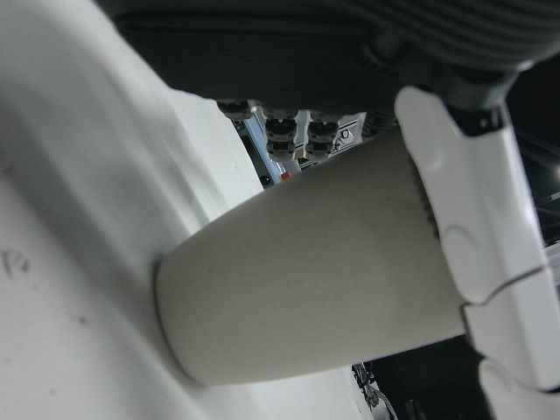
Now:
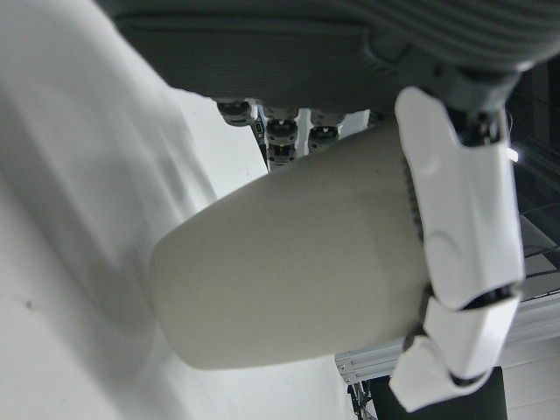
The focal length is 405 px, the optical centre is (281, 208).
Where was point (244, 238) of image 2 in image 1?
[286, 228]
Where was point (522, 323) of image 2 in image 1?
hidden
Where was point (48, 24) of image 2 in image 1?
[44, 31]
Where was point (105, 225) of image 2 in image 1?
[129, 232]
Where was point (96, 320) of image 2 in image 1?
[140, 329]
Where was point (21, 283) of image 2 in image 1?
[70, 300]
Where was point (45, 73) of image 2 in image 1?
[50, 83]
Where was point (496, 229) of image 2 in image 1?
moved
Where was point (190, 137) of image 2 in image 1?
[183, 136]
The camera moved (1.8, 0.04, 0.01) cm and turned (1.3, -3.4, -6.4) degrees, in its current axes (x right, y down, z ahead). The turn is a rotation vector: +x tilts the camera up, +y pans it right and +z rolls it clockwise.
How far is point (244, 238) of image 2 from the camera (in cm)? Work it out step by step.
Match in image 1: (286, 228)
Lens distortion: small
Corrected for the turn = (286, 228) rotated by (-1.3, 3.4, 6.4) degrees = (307, 239)
Parallax in x = 307 - 244 = 63 px
Pixels from centre = 307 - 281 = 26 px
Depth = (focal length · move right - pixels from centre · move ahead) / parallax = (405 · 1.8 - 26 · 0.01) / 63 = (729 - 0.26) / 63 = 728.74 / 63 = 11.6 cm
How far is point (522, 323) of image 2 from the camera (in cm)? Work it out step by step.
Match in image 1: hidden, so can't triangulate
Depth by eye ≈ 62.0 cm
